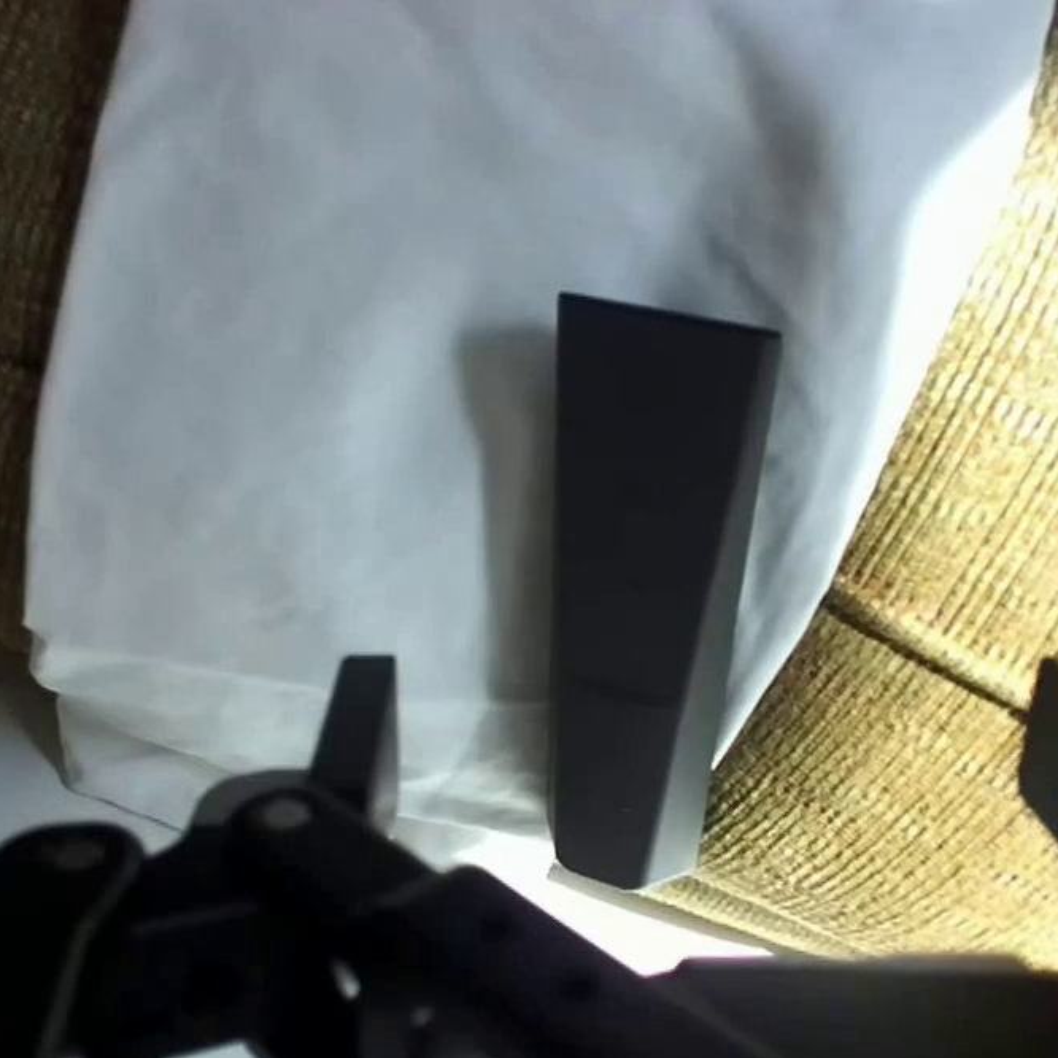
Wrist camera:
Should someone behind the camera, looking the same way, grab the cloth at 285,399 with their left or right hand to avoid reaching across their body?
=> left
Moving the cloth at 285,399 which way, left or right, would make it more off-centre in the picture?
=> left
